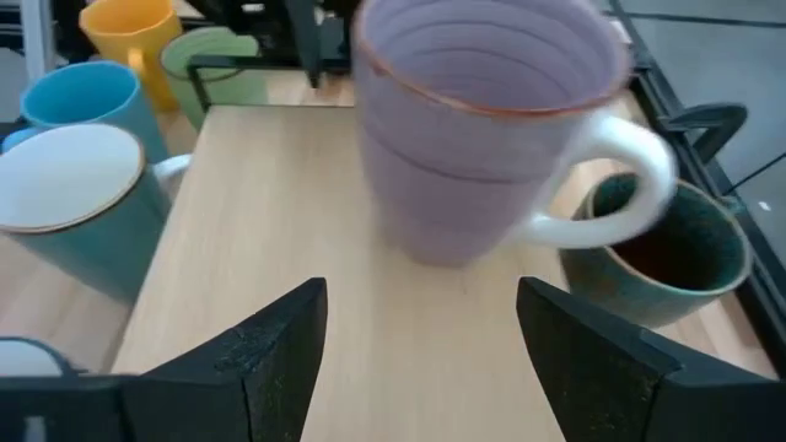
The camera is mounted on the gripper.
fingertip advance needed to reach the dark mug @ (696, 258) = 15.6 cm
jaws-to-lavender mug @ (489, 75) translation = 3.2 cm right, 5.5 cm up and 9.0 cm forward
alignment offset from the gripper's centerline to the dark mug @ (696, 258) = 20.3 cm right and 6.4 cm down
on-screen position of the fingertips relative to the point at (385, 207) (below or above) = below
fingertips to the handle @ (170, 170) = 24.5 cm
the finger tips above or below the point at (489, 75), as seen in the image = below
